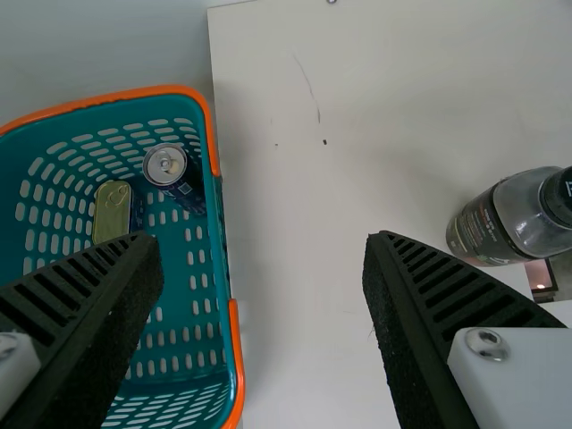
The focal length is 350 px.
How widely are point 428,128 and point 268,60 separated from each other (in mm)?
217

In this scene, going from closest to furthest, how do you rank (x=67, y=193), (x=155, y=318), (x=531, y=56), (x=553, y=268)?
(x=553, y=268) → (x=531, y=56) → (x=67, y=193) → (x=155, y=318)

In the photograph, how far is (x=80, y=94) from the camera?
599 mm

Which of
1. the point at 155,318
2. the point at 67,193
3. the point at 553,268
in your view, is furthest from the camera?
the point at 155,318

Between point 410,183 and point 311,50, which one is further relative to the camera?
point 311,50

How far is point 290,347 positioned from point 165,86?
32.2cm

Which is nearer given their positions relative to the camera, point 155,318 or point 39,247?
point 39,247

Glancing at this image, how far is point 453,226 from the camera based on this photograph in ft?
1.146

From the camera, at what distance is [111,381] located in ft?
0.273

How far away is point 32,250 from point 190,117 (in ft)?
0.813

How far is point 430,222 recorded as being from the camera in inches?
15.05

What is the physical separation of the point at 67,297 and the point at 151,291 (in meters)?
0.030

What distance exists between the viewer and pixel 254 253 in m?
0.390

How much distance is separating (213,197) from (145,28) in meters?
0.312

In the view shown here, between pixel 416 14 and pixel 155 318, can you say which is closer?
pixel 416 14

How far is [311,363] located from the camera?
0.357m

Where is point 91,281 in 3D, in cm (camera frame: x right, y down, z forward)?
(-5.2, 1.9, 9.3)

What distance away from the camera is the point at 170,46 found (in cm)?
52.6

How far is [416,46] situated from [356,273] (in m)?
0.294

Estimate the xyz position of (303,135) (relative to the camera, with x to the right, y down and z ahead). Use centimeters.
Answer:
(2.1, -8.9, 42.0)

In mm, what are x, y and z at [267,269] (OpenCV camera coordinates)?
(-20, 66, 384)

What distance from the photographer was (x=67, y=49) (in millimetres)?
506

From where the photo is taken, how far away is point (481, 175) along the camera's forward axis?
39.0 cm
